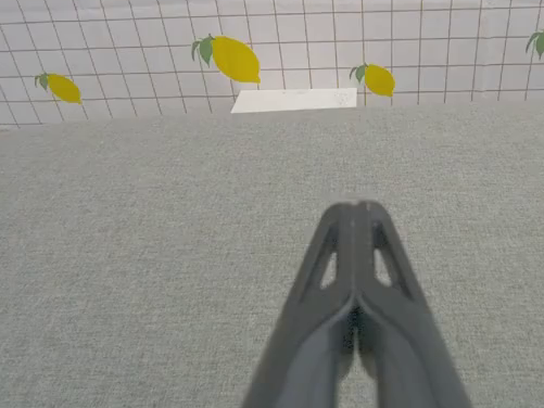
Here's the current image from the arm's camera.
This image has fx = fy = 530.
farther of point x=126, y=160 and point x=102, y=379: point x=126, y=160
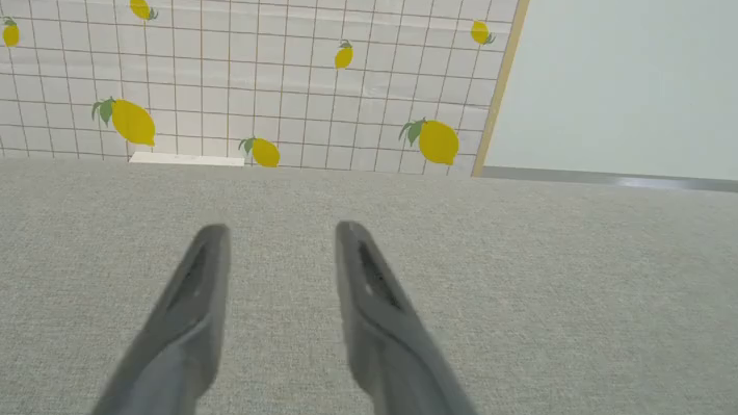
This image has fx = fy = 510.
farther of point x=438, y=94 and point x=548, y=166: point x=548, y=166
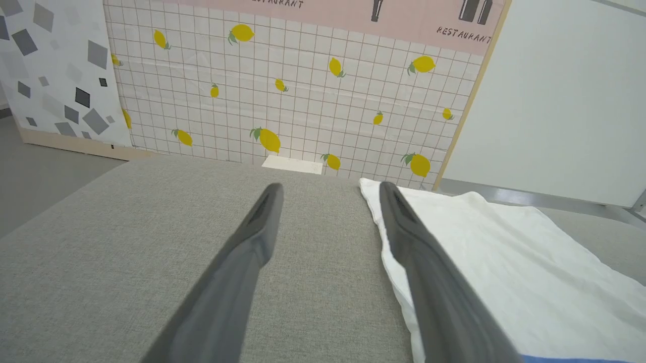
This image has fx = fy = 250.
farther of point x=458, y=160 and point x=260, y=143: point x=458, y=160
